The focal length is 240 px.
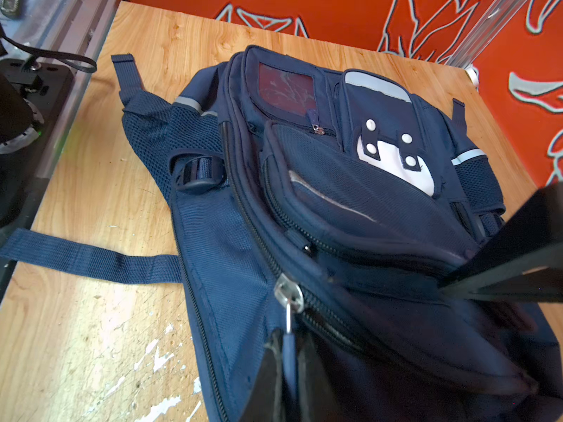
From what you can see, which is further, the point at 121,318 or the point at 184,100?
the point at 184,100

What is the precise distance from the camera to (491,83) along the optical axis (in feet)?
1.655

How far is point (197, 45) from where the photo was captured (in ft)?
1.259

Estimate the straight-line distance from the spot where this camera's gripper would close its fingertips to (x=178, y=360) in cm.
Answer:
15.9

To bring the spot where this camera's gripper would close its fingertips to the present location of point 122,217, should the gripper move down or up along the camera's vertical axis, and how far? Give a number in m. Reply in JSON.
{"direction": "up", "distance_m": 0.042}

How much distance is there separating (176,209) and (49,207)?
0.428 feet

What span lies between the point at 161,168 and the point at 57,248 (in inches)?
4.36

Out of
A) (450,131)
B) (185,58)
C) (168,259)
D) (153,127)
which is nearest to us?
(168,259)

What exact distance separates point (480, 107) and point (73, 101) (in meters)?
0.714

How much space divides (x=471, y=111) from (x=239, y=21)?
0.509 metres

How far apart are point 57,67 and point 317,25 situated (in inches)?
17.70

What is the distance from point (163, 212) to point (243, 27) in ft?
1.198

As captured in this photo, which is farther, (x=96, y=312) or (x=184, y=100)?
(x=184, y=100)

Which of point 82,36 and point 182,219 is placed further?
point 82,36

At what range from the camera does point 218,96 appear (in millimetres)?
273

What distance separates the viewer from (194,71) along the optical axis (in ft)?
1.168

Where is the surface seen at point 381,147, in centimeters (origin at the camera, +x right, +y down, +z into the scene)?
(13.6, -8.2, 31.4)

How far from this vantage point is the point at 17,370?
18.7 cm

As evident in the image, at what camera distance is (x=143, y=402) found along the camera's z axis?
0.630 feet

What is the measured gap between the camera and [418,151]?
0.330 metres

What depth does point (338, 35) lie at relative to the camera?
50.5 cm

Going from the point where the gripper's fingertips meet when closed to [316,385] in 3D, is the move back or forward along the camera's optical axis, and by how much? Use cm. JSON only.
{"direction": "back", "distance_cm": 3.0}

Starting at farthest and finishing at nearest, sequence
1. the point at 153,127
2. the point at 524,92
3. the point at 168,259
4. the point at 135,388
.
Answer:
the point at 524,92 → the point at 153,127 → the point at 168,259 → the point at 135,388

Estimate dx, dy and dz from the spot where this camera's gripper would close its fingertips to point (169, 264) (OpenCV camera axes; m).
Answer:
(-0.110, 0.001, 0.138)

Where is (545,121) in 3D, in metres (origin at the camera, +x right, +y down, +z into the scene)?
(0.493, -0.156, 0.417)

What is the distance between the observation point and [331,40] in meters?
0.514

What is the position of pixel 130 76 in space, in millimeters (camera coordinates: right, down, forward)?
(-202, -169, 319)
